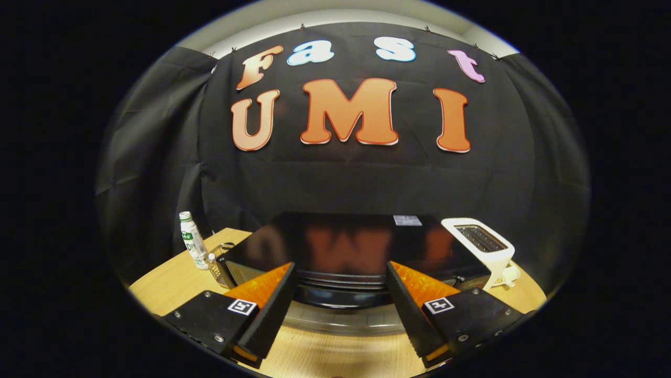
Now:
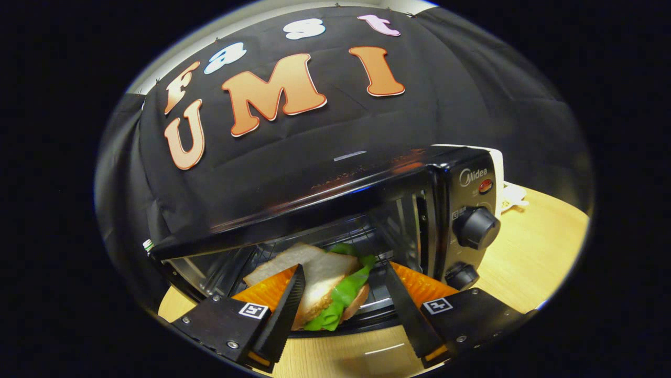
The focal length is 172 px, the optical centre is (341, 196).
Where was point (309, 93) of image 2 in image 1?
[384, 127]
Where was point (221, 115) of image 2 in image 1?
[295, 116]
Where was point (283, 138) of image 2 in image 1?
[346, 161]
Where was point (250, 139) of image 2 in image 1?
[316, 150]
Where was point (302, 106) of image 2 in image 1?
[374, 138]
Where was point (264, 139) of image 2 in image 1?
[329, 155]
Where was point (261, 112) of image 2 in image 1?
[335, 129]
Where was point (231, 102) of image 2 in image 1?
[309, 107]
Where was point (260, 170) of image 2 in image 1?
[315, 181]
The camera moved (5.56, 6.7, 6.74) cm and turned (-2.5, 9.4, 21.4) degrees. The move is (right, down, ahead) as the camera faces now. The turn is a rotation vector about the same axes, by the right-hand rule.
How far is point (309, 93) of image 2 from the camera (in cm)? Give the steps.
Same point in image 1: (384, 127)
Lens distortion: too large to triangulate
Depth ≈ 44.3 cm
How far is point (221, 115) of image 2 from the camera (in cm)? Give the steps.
Same point in image 1: (295, 116)
Lens distortion: too large to triangulate
Depth ≈ 43.0 cm
